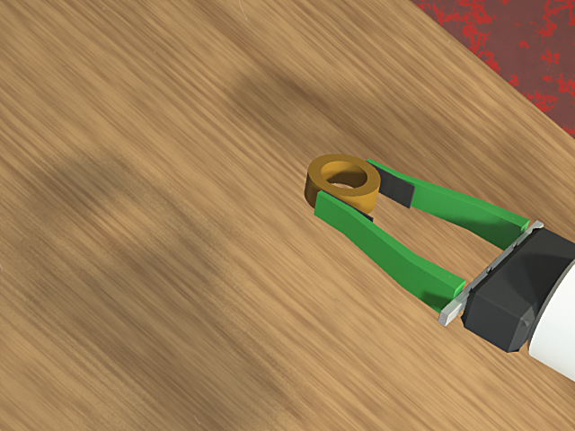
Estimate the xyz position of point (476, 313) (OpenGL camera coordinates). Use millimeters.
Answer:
(112, -58, -558)

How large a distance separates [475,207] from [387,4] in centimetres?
32.7

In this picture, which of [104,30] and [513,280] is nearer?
[513,280]

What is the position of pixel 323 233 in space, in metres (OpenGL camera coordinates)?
(0.032, -0.015, -0.828)

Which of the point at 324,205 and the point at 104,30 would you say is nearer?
the point at 324,205

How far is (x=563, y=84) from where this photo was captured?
6.297 ft

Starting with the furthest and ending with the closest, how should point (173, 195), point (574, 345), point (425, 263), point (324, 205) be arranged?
point (173, 195) → point (324, 205) → point (425, 263) → point (574, 345)

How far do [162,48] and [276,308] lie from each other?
253 mm

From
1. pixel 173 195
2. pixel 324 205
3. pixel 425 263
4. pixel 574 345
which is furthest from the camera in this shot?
pixel 173 195

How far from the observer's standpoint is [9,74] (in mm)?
815

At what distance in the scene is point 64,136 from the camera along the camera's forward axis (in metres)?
0.810

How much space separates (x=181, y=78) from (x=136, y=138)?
0.227ft

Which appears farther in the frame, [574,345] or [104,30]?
[104,30]

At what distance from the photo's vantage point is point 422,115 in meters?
0.871

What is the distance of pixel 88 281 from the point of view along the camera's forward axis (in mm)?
784

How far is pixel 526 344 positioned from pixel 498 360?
3.0 centimetres

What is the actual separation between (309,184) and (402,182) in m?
0.064

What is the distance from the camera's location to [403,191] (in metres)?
0.648

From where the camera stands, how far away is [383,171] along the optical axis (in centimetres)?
65.2

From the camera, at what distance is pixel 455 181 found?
86.1 centimetres

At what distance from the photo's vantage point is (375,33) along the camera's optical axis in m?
0.883

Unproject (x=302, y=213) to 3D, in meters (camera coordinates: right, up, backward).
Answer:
(0.013, 0.002, -0.829)

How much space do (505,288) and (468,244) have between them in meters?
0.292
